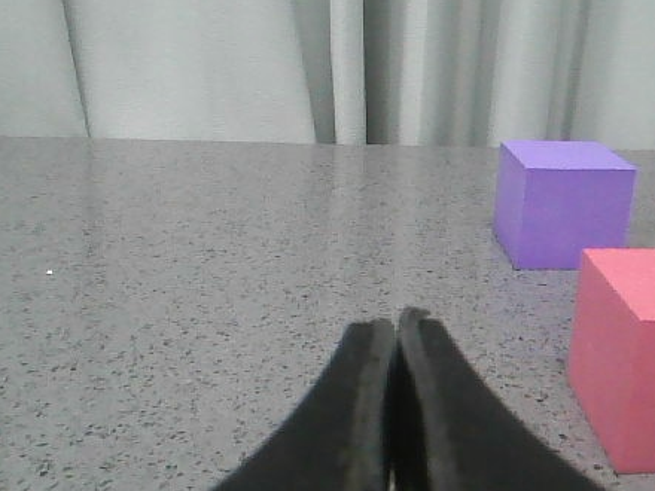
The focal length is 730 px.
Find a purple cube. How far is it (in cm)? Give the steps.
Pixel: (564, 191)
Edge pixels: (496, 203), (630, 207)
Apparent size = sqrt((630 - 496)^2 + (207 - 203)^2) = 134 px
Real size: about 7.9 cm
Distance from the camera = focal length * real size / apparent size = 730 * 7.9 / 134 = 43.0 cm
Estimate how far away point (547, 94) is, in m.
0.674
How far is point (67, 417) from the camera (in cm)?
27.0
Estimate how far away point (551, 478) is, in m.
0.072
